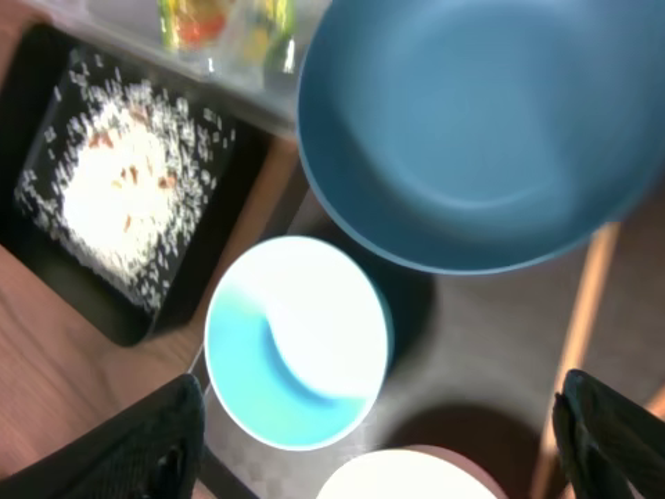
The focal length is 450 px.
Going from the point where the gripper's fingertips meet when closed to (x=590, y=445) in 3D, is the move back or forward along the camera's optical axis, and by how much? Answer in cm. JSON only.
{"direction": "back", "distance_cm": 1.7}

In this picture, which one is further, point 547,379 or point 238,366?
point 238,366

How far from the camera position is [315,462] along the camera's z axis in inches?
11.80

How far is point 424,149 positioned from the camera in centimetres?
27.9

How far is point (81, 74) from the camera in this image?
437 mm

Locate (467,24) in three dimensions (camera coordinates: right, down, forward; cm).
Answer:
(8.4, -14.0, 27.2)

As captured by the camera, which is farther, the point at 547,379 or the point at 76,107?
the point at 76,107

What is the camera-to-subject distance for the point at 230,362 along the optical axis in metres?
0.291

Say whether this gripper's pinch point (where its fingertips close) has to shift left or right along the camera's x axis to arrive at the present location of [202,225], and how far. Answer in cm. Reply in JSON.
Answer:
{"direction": "left", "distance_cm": 9.6}

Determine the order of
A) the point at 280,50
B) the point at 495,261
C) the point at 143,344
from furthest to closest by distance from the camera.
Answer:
the point at 143,344, the point at 280,50, the point at 495,261

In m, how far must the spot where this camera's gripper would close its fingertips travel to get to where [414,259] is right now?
0.148

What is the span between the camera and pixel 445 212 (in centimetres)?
26.8

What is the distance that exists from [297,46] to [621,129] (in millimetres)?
197

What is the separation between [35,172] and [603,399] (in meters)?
0.512

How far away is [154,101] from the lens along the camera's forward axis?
0.389 metres

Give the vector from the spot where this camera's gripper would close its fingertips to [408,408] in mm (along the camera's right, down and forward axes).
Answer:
(39, 63, 180)

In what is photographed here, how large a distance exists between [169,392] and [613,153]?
23.1cm

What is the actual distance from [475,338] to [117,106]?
35.9 cm

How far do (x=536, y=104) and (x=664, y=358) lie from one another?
153 millimetres

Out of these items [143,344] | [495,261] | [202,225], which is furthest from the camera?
[143,344]

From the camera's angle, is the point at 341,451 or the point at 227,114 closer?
the point at 341,451

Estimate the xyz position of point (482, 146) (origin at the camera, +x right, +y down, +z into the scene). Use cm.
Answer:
(9.1, -6.2, 26.3)

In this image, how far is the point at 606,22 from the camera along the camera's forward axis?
0.226 m

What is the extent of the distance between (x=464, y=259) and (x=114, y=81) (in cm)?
35.4

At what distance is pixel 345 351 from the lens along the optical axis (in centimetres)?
28.9

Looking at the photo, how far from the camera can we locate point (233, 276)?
0.282 meters

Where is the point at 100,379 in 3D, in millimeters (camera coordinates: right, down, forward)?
(-194, 109, 396)
